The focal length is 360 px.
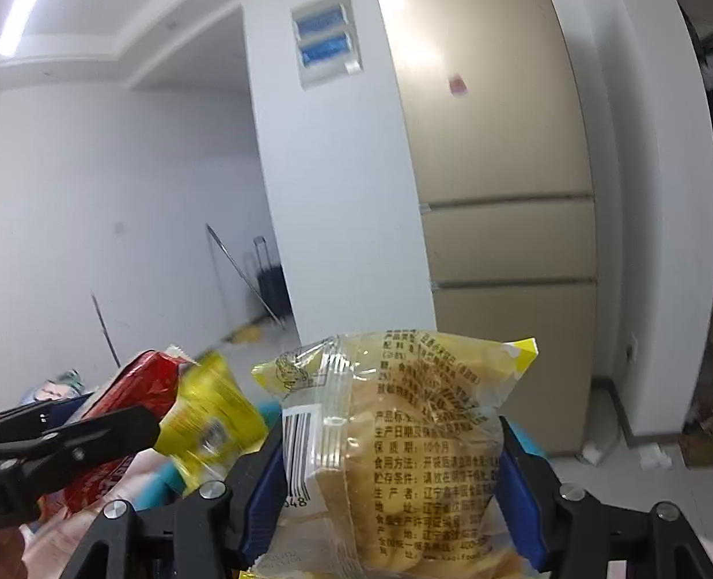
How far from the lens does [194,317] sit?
2.783m

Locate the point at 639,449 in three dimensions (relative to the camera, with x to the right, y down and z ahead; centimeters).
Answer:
(109.1, 59.4, 93.6)

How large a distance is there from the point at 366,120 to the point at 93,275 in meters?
2.012

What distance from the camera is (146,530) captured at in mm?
57

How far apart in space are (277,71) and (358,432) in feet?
6.438

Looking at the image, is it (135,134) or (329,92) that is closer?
(329,92)

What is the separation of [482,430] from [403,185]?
1547 mm

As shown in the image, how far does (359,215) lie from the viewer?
5.489 ft

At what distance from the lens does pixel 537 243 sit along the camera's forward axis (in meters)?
0.905

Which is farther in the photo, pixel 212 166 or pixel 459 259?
pixel 212 166

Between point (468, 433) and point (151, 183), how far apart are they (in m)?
2.976

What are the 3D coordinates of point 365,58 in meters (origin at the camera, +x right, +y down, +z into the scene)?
(0.015, -1.087, 1.402)

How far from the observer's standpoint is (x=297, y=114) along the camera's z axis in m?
1.624

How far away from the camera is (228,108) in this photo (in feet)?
9.957

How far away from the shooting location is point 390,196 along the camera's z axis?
1.584m

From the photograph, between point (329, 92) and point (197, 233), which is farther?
point (197, 233)

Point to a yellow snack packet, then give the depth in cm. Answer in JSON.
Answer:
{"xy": [407, 463], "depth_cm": 8.3}

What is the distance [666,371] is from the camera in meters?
0.868
